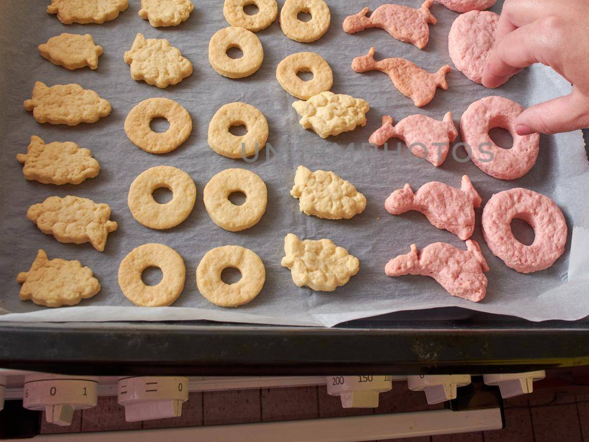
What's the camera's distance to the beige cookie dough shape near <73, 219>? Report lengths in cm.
40.9 cm.
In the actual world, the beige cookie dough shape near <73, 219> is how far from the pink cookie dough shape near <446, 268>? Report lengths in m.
0.230 m.
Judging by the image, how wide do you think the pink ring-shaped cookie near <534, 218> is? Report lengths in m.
0.052 m.
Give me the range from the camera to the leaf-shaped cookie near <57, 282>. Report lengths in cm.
39.0 cm.
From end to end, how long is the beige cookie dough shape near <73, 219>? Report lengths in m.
0.053 m.
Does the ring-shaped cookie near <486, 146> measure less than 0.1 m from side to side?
Yes.
